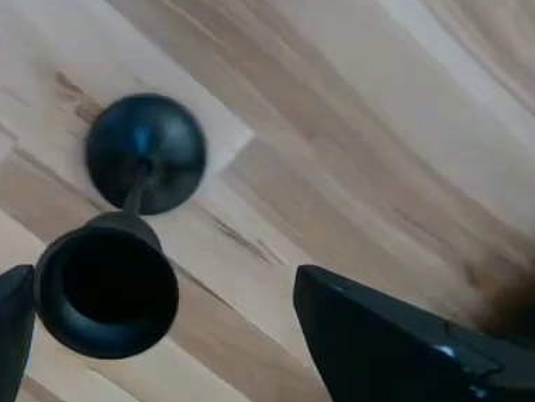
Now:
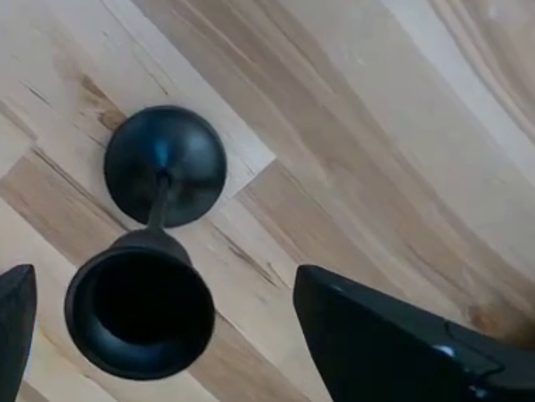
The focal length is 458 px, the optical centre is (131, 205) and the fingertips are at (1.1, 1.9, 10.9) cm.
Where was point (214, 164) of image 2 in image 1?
[194, 146]
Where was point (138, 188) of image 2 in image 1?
[123, 177]
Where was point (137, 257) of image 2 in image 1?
[99, 237]
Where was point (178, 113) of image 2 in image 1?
[153, 99]
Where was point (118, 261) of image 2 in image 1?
[82, 243]
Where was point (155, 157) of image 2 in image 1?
[134, 145]
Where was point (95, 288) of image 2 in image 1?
[62, 271]
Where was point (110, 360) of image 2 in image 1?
[82, 341]
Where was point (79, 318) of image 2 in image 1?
[48, 300]
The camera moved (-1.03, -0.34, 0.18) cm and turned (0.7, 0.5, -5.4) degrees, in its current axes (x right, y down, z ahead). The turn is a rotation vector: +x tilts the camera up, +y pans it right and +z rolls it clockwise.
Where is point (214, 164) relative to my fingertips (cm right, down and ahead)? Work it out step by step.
Same point in image 1: (194, 146)
Lens distortion: small
Corrected for the turn = (194, 146) rotated by (-0.7, -0.5, 5.4) degrees = (195, 158)
Disparity in x = 195 - 214 = -19 px
Pixels from centre = 195 - 131 = 64 px
Depth = (focal length * move right - pixels from centre * move ahead) / disparity = (458 * (-1.03) - 64 * 0.18) / (-19) = (-471.74 - 11.52) / (-19) = -483.26 / (-19) = 25.4 cm
Right of the camera = (x - centre x) * depth / focal length = (214 - 131) * 25.4 / 458 = 4.6 cm
Down from the camera = (y - centre y) * depth / focal length = (164 - 205) * 25.4 / 458 = -2.3 cm
Offset = (right, down, depth) - fingertips = (4.6, -2.3, 25.4) - (1.1, 1.9, 10.9) = (3.5, -4.2, 14.5) cm
If I closed now, would that point be between the fingertips? no
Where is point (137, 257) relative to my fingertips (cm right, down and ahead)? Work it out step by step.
Same point in image 1: (99, 237)
Lens distortion: small
Corrected for the turn = (99, 237) rotated by (-0.7, -0.5, 5.4) degrees = (92, 239)
Disparity in x = 92 - 137 = -45 px
Pixels from centre = 92 - 131 = -39 px
Depth = (focal length * move right - pixels from centre * move ahead) / disparity = (458 * (-1.03) - (-39) * 0.18) / (-45) = (-471.74 - (-7.02)) / (-45) = -464.72 / (-45) = 10.3 cm
Right of the camera = (x - centre x) * depth / focal length = (137 - 131) * 10.3 / 458 = 0.1 cm
Down from the camera = (y - centre y) * depth / focal length = (257 - 205) * 10.3 / 458 = 1.2 cm
Offset = (right, down, depth) - fingertips = (0.1, 1.2, 10.3) - (1.1, 1.9, 10.9) = (-1.0, -0.7, -0.6) cm
If I closed now, would that point be between the fingertips? yes
